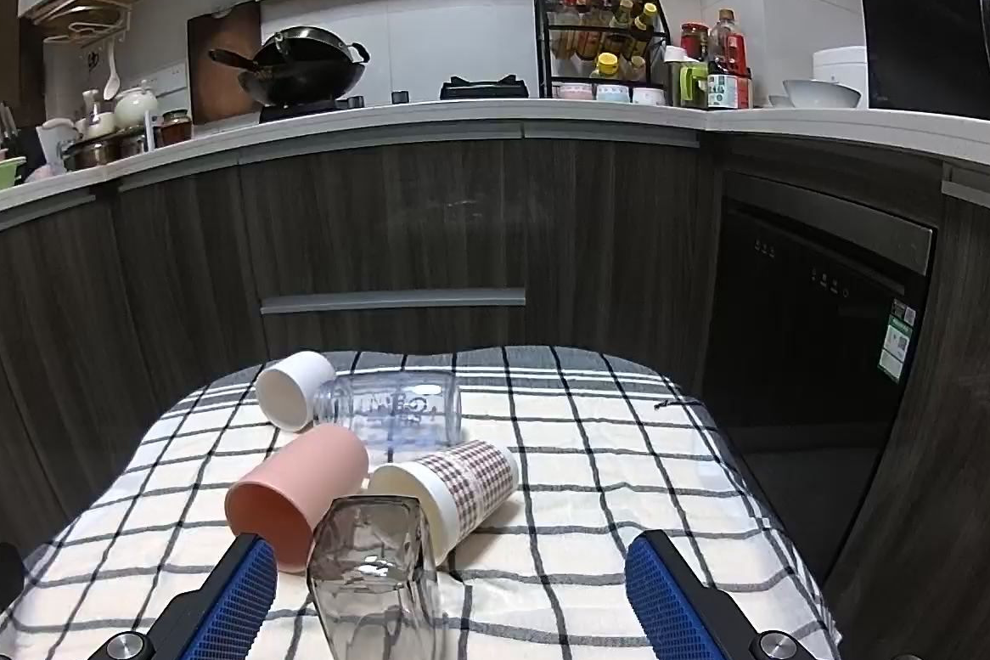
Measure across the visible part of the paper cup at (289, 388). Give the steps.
Physical span ≈ 8.4 cm
Opposite edges: (270, 422), (311, 351)
Span in pixels = √((311 - 270)² + (422 - 351)²) = 82 px
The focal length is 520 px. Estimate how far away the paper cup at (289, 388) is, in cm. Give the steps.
Depth = focal length × physical span / span in pixels = 520 × 8.4 / 82 = 53.3 cm
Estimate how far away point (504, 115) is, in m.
0.887
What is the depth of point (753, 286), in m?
0.803
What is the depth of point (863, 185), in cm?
44.3
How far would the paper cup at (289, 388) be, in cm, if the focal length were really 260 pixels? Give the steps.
Depth = focal length × physical span / span in pixels = 260 × 8.4 / 82 = 26.6 cm
